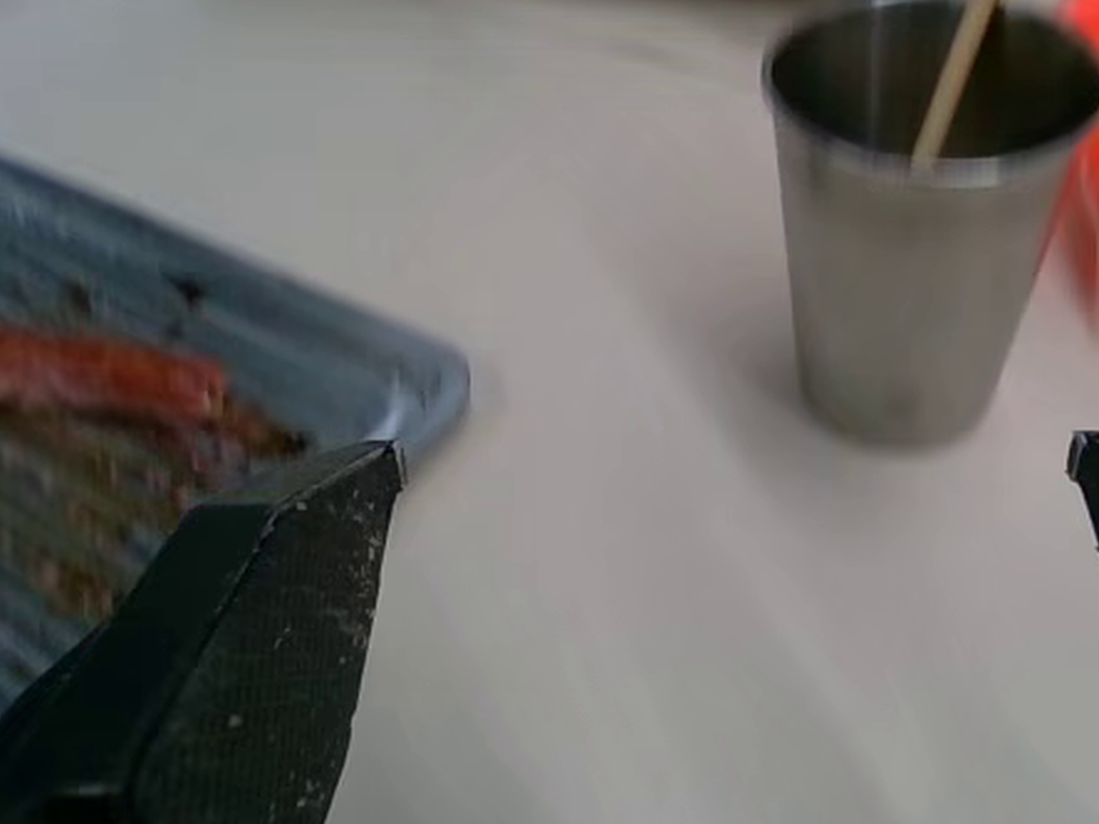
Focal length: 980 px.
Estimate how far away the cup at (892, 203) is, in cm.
20.6
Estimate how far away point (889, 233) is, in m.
0.20
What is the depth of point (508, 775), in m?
0.20
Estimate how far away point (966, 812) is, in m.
0.18
